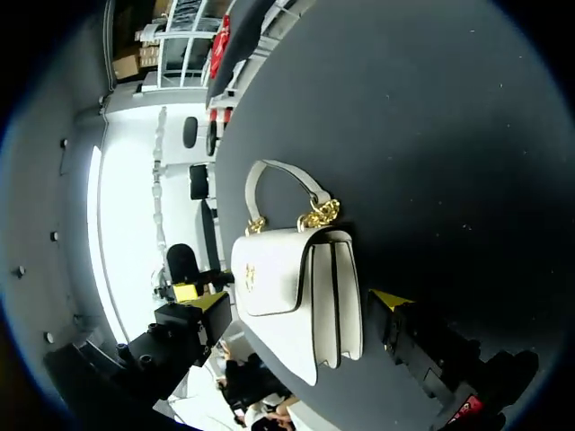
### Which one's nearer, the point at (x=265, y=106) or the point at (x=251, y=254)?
the point at (x=251, y=254)

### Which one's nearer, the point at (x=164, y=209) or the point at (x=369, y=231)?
the point at (x=369, y=231)

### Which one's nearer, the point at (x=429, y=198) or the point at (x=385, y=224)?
the point at (x=429, y=198)

